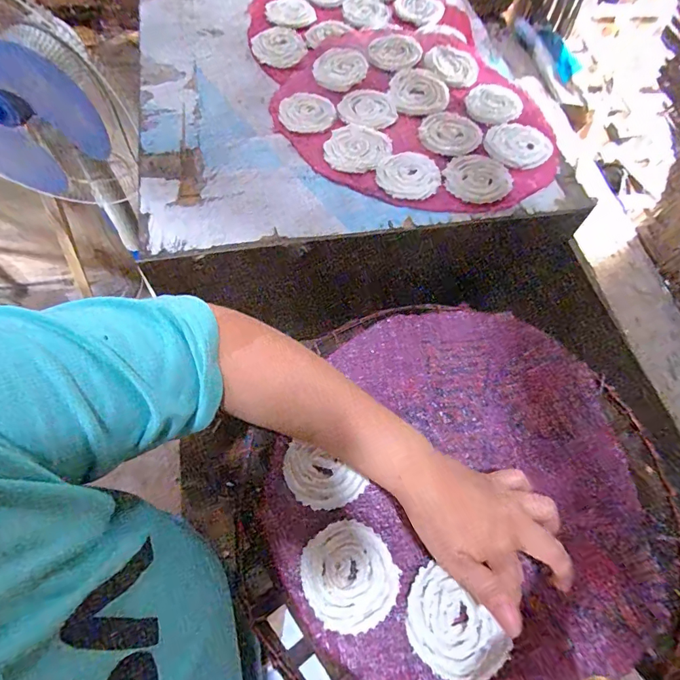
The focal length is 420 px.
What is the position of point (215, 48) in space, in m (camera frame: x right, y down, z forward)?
(-0.178, -0.416, 0.605)

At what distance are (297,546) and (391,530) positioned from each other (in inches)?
3.16

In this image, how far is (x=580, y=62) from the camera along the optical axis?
0.83 meters

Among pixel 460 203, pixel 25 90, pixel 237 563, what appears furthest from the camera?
pixel 25 90

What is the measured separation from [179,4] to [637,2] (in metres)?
1.03

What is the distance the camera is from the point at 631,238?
68.5cm

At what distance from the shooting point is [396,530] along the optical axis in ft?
1.20

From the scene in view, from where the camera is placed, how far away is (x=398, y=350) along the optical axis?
1.446ft

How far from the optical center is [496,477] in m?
0.34

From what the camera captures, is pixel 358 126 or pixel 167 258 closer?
pixel 167 258

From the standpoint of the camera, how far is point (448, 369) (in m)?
0.44

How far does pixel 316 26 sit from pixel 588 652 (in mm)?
800

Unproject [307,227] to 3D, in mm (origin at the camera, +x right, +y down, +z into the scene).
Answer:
(-36, -124, 468)

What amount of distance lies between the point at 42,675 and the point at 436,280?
16.83 inches

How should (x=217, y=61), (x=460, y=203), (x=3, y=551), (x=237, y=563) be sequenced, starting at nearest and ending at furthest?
1. (x=3, y=551)
2. (x=237, y=563)
3. (x=460, y=203)
4. (x=217, y=61)

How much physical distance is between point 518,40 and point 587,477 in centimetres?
96.0

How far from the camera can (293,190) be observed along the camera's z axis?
0.49 meters

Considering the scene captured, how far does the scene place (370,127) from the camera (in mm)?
540

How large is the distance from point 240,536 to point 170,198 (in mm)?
360

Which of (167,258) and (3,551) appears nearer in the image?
(3,551)

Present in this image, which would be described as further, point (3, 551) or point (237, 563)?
point (237, 563)

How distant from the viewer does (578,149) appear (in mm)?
760

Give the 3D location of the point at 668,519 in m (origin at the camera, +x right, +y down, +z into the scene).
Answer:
(0.288, 0.157, 0.372)
